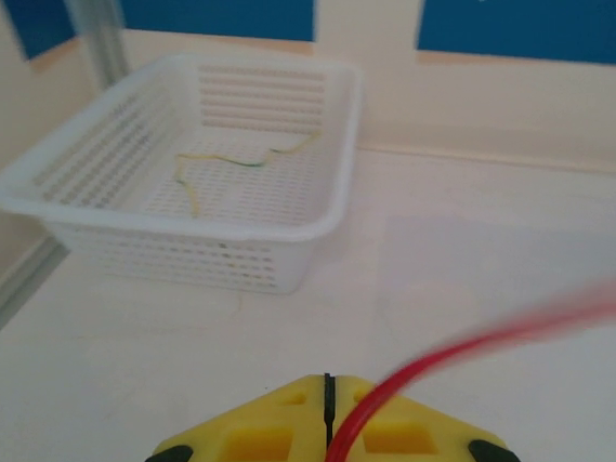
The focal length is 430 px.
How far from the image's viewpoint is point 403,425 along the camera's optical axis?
0.070 metres

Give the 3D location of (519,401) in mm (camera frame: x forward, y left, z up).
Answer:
(299, -153, -124)

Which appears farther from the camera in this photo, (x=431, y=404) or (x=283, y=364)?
(x=283, y=364)

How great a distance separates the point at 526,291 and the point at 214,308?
282 mm

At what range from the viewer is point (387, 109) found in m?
0.573

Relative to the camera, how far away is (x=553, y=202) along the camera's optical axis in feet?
1.616

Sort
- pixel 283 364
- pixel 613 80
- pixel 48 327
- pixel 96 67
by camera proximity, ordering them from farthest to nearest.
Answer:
1. pixel 96 67
2. pixel 613 80
3. pixel 48 327
4. pixel 283 364

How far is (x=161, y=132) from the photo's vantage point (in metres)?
0.535

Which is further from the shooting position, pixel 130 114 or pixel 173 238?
pixel 130 114

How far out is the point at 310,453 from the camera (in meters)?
0.061

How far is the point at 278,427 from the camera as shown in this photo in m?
0.071

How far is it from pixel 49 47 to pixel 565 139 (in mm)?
641

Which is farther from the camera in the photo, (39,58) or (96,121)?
(39,58)

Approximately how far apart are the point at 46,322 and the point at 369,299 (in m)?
0.269

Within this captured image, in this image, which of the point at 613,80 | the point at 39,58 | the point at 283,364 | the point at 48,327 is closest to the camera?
the point at 283,364

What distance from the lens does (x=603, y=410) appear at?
293 mm

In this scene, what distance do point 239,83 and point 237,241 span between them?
343mm

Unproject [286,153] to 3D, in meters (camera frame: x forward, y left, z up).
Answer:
(0.549, 0.027, 0.100)

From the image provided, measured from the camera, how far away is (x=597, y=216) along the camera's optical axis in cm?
47.3

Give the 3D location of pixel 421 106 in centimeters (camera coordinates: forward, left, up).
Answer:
(56.2, -15.1, 16.5)

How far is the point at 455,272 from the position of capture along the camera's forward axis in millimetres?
401

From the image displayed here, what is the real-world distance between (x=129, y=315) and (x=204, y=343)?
0.239ft

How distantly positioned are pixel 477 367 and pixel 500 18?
1.299 feet
